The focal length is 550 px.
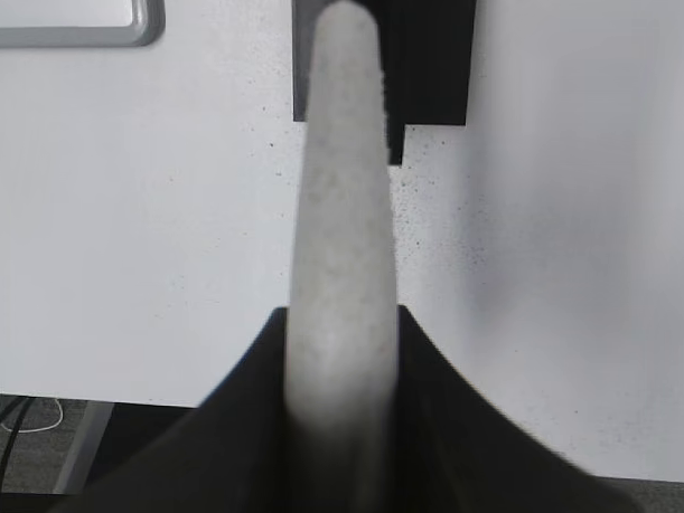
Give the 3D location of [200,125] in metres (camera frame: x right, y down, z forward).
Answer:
(-0.068, -0.063, 0.264)

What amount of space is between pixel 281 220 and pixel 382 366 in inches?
7.65

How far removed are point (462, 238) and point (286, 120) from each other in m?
0.104

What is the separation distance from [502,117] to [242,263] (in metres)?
0.147

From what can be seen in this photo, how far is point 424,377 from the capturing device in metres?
0.088

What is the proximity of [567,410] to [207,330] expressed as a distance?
0.197 metres

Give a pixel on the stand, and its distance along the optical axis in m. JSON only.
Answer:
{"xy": [428, 54], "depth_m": 0.238}

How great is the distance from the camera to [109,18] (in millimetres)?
246

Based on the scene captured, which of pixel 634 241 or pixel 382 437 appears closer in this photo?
pixel 382 437

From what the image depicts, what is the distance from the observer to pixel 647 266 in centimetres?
26.6

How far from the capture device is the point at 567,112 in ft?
0.806

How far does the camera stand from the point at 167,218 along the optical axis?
0.925 ft

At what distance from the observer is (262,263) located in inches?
11.24

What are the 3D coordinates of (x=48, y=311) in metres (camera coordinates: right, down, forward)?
(-0.160, 0.030, 0.306)

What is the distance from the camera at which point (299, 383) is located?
0.088 m

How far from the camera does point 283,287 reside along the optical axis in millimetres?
289

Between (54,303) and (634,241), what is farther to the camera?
(54,303)

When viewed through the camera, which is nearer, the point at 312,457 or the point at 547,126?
the point at 312,457
